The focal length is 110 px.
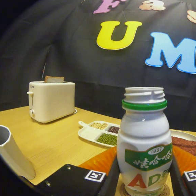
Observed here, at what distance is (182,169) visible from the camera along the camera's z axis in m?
0.057

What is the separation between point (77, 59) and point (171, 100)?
0.709m

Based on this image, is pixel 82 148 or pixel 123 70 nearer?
pixel 82 148

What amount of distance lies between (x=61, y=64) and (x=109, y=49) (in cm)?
40.3

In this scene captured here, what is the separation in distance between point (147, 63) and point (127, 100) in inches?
23.54

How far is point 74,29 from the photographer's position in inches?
31.14

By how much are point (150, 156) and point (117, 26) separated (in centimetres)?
86.0

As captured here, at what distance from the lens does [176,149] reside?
94mm

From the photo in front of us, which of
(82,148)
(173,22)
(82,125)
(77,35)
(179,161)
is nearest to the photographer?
(179,161)

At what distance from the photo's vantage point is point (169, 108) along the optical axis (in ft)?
1.757

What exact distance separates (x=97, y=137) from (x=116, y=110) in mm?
397

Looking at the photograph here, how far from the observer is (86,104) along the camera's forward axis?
2.467 feet

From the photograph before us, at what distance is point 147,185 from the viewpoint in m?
0.076

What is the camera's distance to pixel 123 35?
0.633 m

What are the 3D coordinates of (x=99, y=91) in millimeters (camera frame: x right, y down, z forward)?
(9, -42, 707)

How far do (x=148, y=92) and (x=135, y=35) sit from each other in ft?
2.368

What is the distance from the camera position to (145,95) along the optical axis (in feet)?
0.256

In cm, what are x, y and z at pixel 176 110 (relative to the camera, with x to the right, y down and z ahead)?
(43.7, 8.3, 51.7)

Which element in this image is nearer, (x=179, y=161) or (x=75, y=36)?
(x=179, y=161)

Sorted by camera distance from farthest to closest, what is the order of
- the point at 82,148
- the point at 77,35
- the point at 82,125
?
the point at 77,35, the point at 82,125, the point at 82,148

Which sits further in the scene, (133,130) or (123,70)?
(123,70)

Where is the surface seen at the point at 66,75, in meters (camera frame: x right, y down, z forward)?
(-0.247, -0.181, 0.813)

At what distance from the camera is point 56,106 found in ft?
1.390
